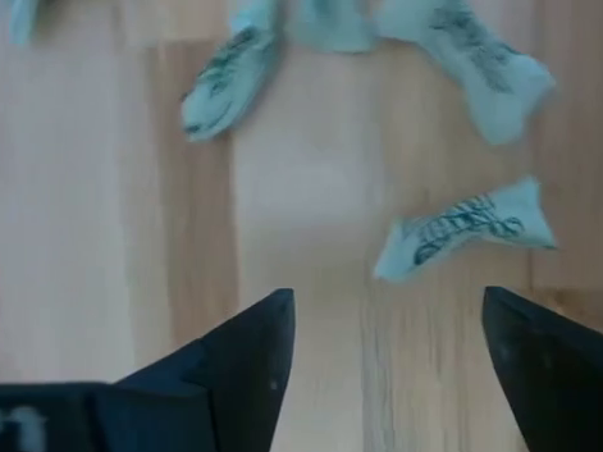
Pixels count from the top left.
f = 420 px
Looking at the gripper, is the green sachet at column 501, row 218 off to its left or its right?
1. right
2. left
1
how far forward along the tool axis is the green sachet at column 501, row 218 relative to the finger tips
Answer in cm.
2.1cm
